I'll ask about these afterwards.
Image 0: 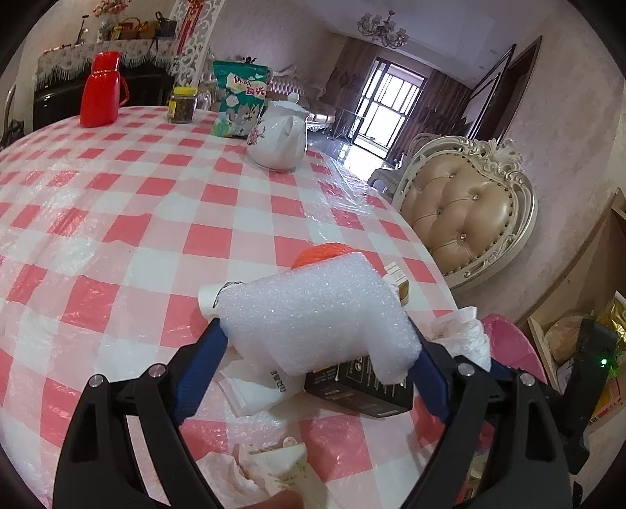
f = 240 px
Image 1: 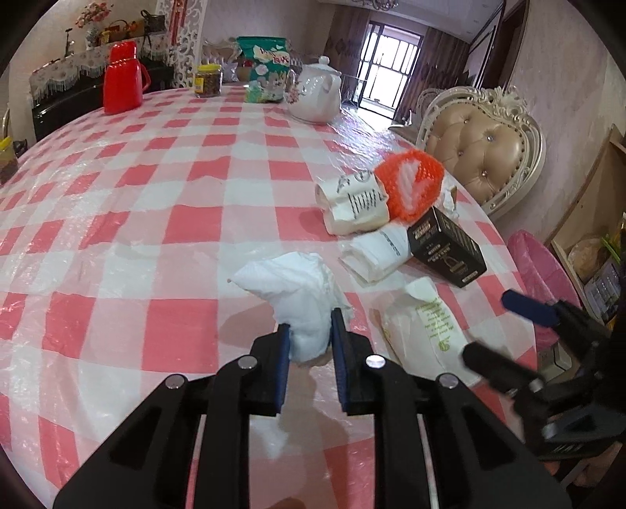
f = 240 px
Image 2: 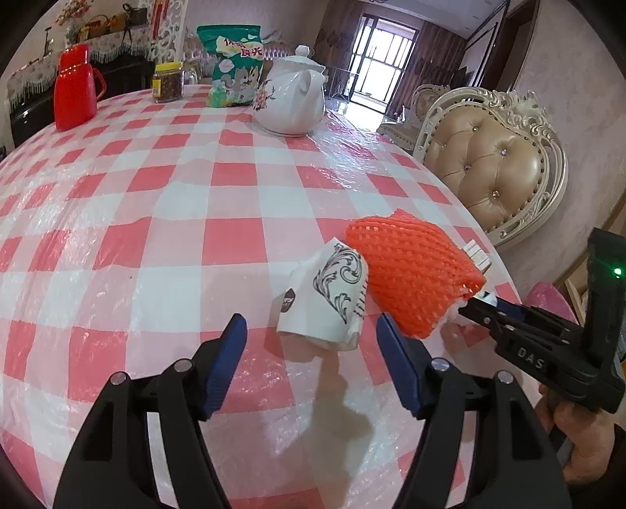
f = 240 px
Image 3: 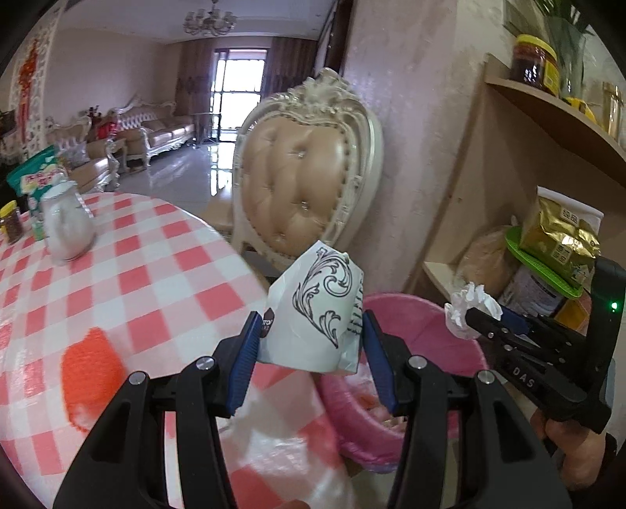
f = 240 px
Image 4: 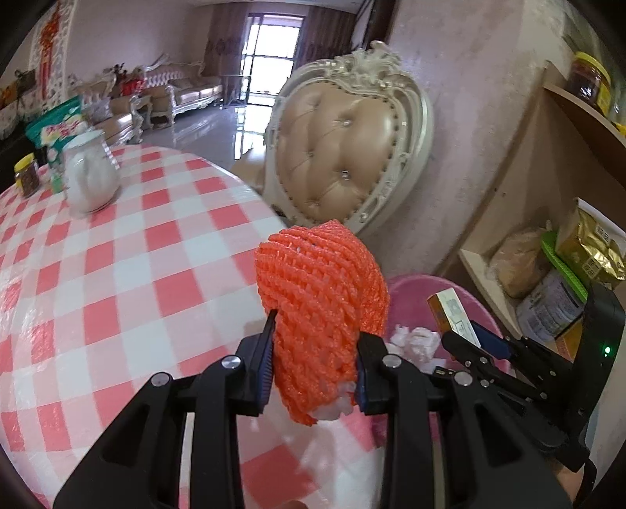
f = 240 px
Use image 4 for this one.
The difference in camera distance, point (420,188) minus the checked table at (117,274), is 0.242 m.
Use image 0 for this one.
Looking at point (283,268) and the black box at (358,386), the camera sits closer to the black box at (358,386).
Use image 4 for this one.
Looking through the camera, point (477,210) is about 0.363 m away.
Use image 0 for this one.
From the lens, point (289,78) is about 3.804 m away.
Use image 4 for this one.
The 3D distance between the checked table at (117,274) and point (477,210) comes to 0.590 m.
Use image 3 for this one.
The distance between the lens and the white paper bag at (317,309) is 0.104 m.
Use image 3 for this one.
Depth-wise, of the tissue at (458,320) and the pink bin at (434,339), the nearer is the tissue.
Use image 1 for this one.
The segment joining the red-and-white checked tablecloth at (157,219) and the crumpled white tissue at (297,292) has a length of 0.190 m.
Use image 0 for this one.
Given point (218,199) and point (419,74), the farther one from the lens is point (419,74).
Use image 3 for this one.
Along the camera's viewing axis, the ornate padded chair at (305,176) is 0.529 m out.
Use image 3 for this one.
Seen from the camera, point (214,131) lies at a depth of 4.642 m.
